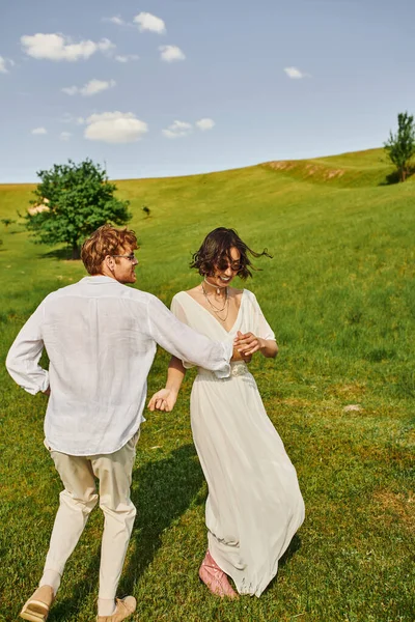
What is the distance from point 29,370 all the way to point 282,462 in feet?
7.35

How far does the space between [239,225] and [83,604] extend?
141ft

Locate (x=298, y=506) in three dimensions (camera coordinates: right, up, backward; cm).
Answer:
(78, -169, -427)

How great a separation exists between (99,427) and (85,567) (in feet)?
7.32

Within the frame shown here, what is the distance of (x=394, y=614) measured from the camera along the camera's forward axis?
163 inches

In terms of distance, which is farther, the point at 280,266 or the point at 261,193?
the point at 261,193

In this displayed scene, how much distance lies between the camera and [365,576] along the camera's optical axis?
4.63m

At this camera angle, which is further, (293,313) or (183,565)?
(293,313)

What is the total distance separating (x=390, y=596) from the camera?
14.3 ft

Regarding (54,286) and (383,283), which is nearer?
(383,283)

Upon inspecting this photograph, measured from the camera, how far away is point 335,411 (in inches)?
376

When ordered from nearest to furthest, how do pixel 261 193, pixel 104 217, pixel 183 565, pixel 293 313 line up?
pixel 183 565 → pixel 293 313 → pixel 104 217 → pixel 261 193

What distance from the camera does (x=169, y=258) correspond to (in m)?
35.2

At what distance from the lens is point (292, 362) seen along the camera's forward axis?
12836mm

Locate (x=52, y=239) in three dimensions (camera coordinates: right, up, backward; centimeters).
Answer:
(-1348, 618, -4294)

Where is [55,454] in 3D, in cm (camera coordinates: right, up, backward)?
(-111, -105, -361)

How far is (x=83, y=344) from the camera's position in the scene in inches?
135

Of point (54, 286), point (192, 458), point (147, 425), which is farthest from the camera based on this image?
point (54, 286)

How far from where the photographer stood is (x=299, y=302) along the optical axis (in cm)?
1722

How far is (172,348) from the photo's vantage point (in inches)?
143

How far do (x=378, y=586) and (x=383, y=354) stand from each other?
8875mm

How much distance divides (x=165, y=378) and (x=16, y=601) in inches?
321

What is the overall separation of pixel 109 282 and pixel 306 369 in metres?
9.52
